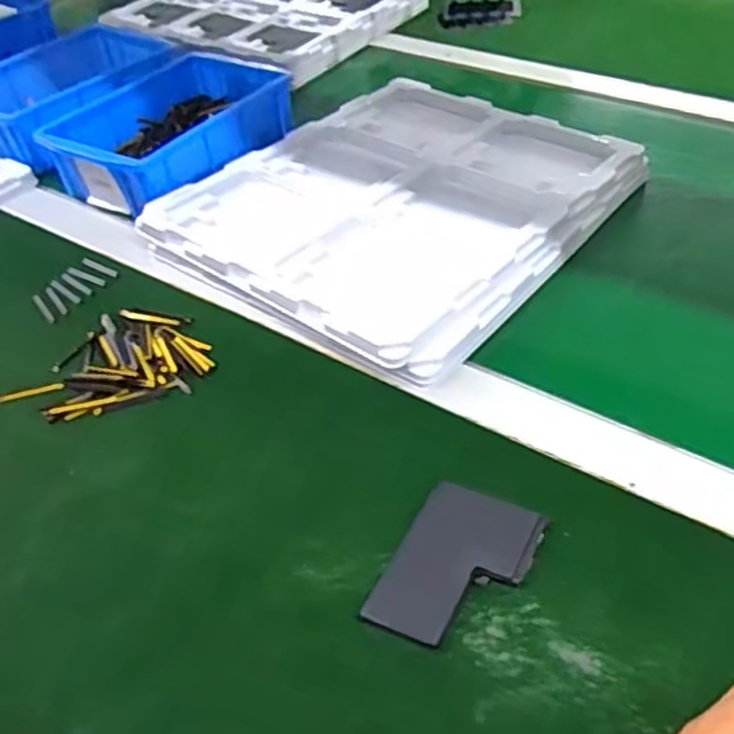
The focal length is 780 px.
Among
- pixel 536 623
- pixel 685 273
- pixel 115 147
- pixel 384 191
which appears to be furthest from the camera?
pixel 115 147

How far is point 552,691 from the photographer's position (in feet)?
1.116

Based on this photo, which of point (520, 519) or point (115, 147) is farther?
point (115, 147)

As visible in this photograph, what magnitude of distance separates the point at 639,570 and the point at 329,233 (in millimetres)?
325

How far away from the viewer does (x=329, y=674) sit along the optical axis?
1.190ft

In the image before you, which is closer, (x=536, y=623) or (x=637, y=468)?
(x=536, y=623)

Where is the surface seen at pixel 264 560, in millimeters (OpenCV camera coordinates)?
(-51, 98, 403)

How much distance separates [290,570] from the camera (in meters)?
0.398

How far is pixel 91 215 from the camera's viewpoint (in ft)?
2.214

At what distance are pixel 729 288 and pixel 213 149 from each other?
0.425 m

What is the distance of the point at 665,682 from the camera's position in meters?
0.336

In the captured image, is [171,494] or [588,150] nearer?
[171,494]

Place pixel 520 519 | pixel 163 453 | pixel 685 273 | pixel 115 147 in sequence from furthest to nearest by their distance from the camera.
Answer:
pixel 115 147, pixel 685 273, pixel 163 453, pixel 520 519

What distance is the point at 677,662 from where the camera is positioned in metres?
0.341

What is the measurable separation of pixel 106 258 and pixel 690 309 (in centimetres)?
44.2

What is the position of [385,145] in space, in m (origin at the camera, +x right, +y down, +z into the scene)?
(0.018, -0.192, 0.670)

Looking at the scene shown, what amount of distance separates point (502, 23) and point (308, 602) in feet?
2.505

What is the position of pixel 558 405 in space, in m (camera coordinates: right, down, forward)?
(0.119, 0.024, 0.470)

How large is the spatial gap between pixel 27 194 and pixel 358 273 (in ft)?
1.104

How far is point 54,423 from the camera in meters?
0.490

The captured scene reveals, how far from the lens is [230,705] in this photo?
356mm

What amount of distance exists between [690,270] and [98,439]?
414 millimetres

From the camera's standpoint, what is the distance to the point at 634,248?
0.567 m
